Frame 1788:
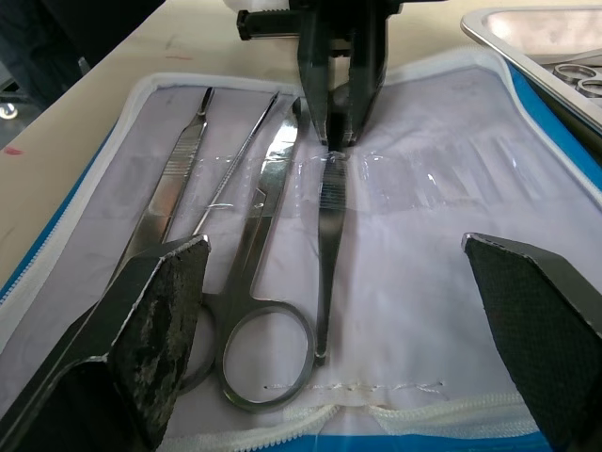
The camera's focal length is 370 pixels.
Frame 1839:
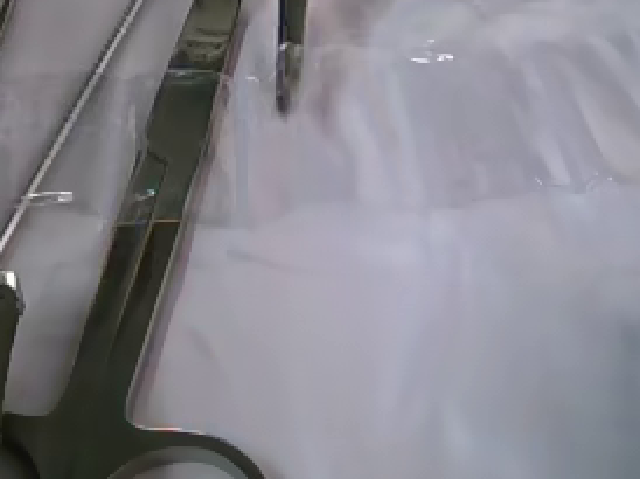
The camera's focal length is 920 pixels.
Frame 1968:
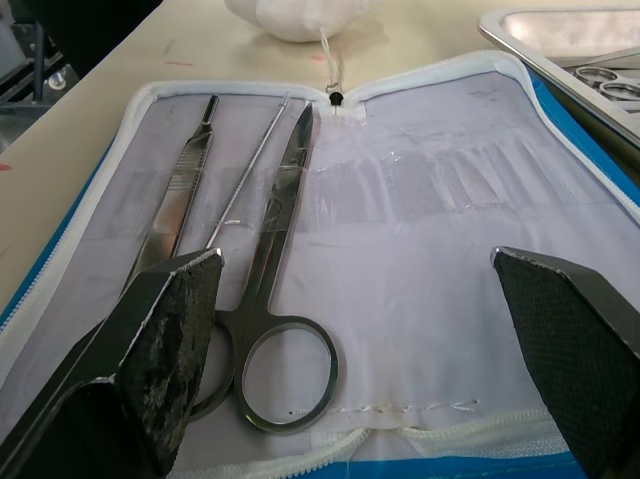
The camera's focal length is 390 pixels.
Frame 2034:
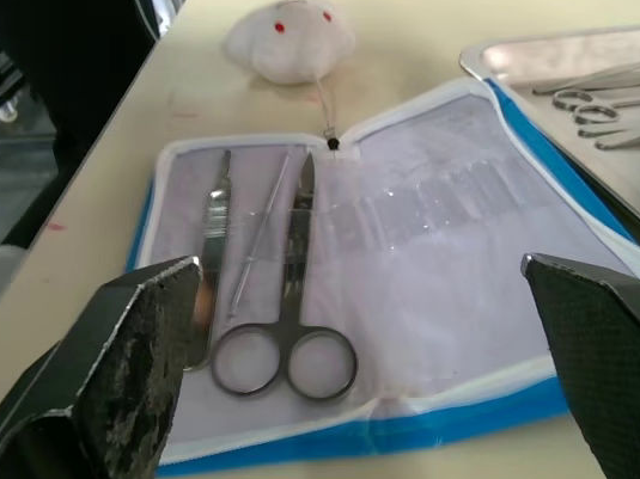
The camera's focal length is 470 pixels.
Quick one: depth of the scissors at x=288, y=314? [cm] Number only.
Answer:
14.6
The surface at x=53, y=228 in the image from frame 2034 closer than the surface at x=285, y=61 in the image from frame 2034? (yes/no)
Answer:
Yes
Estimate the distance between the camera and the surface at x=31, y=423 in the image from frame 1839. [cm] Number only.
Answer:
9.5
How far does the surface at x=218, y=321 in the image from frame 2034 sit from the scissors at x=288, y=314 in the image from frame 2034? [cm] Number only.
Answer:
2.2
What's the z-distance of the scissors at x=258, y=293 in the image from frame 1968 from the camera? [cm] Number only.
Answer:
10.3
